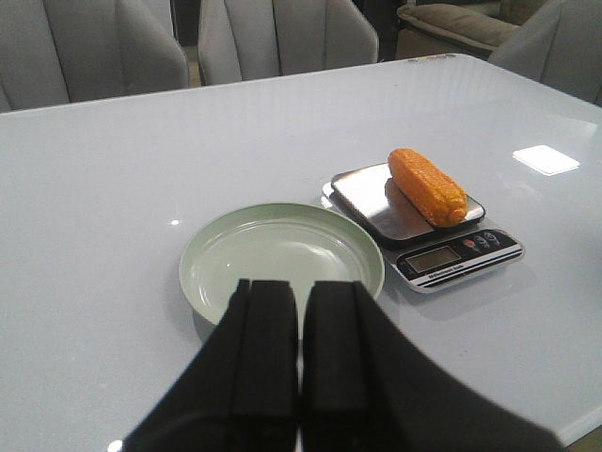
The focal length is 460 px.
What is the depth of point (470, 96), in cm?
90.3
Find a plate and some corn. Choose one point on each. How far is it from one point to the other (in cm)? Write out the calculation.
Plate: at (302, 245), depth: about 50.4 cm
Corn: at (431, 190), depth: about 47.9 cm
Offset in the image plane: about 14.6 cm
Depth offset = 50.4 - 47.9 = 2.5 cm
Straight-line distance = sqrt(offset in the image plane^2 + depth offset^2) = sqrt(14.6^2 + 2.5^2) = 14.8 cm
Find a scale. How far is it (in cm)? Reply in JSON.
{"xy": [434, 258], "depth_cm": 46.7}
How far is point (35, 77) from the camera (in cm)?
100.3
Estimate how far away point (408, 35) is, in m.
1.91
